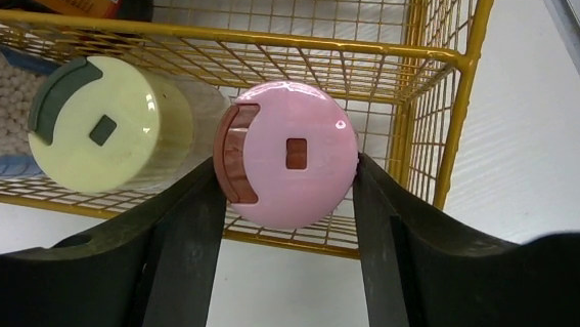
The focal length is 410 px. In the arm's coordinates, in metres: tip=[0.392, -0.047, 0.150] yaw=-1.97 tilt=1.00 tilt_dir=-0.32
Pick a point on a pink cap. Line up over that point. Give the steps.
Pink cap: at (285, 144)
Where the gripper would land: (290, 162)
Error right in the image ~ 0.003 m
Error up in the image ~ 0.006 m
Image right, in the arm's axes = (cos(yaw), sin(yaw)) = (cos(-1.97), sin(-1.97)) = (-0.389, -0.921)
Image up, in the arm's axes = (-sin(yaw), cos(yaw)) = (0.921, -0.389)
Move = error right * image right + error up * image up = 0.003 * (-0.389, -0.921) + 0.006 * (0.921, -0.389) = (0.004, -0.005) m
New position = tip + move = (0.392, -0.047) + (0.004, -0.005) = (0.396, -0.052) m
Distance to move = sqrt(0.004**2 + (-0.005)**2) = 0.006 m
Lined up before moving (within 0.02 m)? 0.006 < 0.02, so yes
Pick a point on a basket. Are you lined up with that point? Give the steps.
Basket: at (378, 23)
Where the gripper would land: (290, 162)
Error right in the image ~ 0.040 m
Error up in the image ~ 0.091 m
Image right, in the arm's axes = (cos(yaw), sin(yaw)) = (cos(-1.97), sin(-1.97)) = (-0.389, -0.921)
Image up, in the arm's axes = (-sin(yaw), cos(yaw)) = (0.921, -0.389)
Move = error right * image right + error up * image up = 0.040 * (-0.389, -0.921) + 0.091 * (0.921, -0.389) = (0.068, -0.072) m
New position = tip + move = (0.392, -0.047) + (0.068, -0.072) = (0.460, -0.119) m
Distance to move = sqrt(0.068**2 + (-0.072)**2) = 0.099 m
Lined up (within 0.02 m)? 0.099 >= 0.02, so no
